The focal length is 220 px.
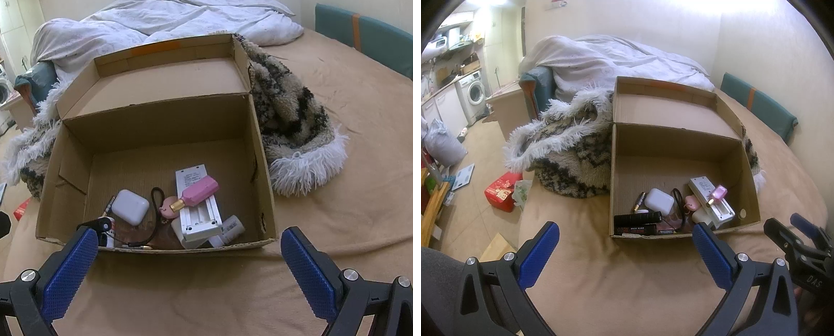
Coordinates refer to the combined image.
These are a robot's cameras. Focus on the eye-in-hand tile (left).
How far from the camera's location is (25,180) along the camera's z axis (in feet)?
1.162

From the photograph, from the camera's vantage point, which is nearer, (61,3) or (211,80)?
(211,80)

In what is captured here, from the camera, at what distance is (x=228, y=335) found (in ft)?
0.627

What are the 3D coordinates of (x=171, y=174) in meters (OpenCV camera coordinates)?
(-0.054, 0.011, 0.336)

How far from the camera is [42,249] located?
0.278m

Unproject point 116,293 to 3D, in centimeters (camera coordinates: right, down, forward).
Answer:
(-11.2, 16.2, 23.3)

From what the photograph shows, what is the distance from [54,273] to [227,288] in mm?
215

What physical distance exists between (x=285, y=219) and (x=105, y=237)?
0.247m

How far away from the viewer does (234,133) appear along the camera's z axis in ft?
1.126

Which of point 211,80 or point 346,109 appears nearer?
point 211,80

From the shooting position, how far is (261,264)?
24.9 centimetres

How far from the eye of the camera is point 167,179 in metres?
0.335

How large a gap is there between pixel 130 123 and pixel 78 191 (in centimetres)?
14.1

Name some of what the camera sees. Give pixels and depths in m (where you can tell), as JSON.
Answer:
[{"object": "rumpled white duvet", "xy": [175, 17], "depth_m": 1.037}, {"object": "open cardboard box", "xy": [259, 168]}, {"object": "long white remote", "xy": [198, 208], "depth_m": 0.251}, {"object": "white earbud case", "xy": [130, 206], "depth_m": 0.300}, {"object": "shaggy throw", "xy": [296, 132], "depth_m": 0.351}, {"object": "bed", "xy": [372, 168], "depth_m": 0.325}]

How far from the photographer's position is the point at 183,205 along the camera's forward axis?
0.821 ft

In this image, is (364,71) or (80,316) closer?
(80,316)

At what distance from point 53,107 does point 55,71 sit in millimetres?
308

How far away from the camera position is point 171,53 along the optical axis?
0.384 meters
